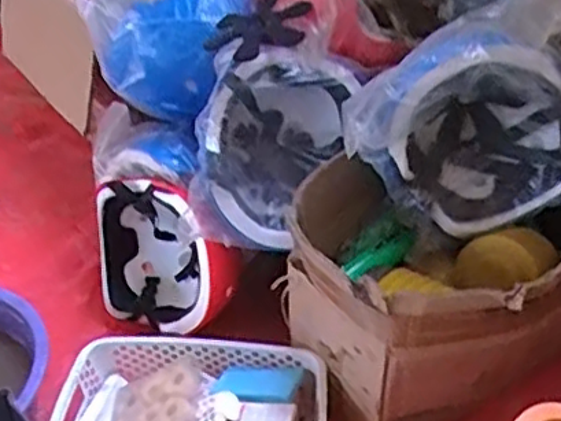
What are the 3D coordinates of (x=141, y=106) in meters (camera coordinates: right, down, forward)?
(-0.178, -0.134, 1.005)

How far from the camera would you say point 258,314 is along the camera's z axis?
3.816ft

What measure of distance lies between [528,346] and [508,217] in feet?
0.486

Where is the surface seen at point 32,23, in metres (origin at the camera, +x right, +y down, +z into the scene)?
(-0.436, -0.327, 1.379)

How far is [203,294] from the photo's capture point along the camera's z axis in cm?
95.7

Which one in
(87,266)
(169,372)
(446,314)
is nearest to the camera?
(446,314)

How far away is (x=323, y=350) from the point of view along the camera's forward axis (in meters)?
0.876

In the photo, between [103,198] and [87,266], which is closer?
[103,198]

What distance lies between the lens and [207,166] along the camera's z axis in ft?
2.952

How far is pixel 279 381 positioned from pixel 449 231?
25.7 centimetres

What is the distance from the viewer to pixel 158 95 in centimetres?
99.8

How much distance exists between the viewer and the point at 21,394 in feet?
2.777

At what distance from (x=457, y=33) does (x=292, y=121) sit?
0.909 ft

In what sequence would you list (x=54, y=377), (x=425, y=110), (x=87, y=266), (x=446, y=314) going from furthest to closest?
(x=87, y=266) > (x=54, y=377) > (x=425, y=110) > (x=446, y=314)

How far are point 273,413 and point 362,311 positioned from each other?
16.5 cm

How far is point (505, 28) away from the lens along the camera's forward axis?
2.441ft

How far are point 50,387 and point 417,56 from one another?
620mm

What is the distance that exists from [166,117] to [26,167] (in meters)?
0.453

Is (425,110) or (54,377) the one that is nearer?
(425,110)

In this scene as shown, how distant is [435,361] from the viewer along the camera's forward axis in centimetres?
76.3

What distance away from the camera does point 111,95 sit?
1009 mm

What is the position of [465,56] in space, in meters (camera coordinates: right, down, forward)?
(0.174, -0.144, 0.735)

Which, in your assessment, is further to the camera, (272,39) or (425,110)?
(272,39)
